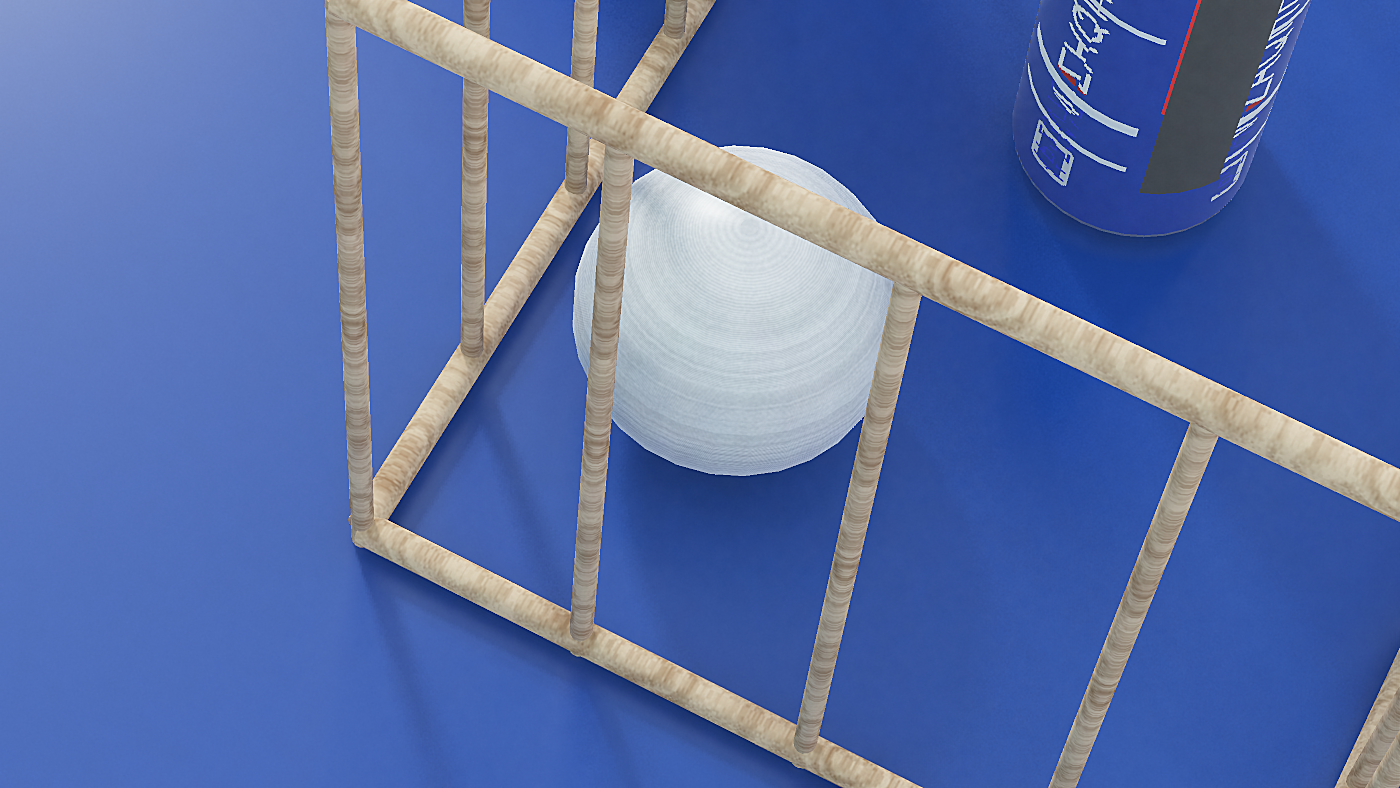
If I'm looking through this camera, how far away is the ball at (736, 327)? Answer in millimetres.
=> 703
From this vantage point, how far off is the surface at (737, 230)? Answer in millimetres.
=> 706
How far away does the surface at (721, 332) sit from the point where this was shot? Answer in millimetres.
=> 703
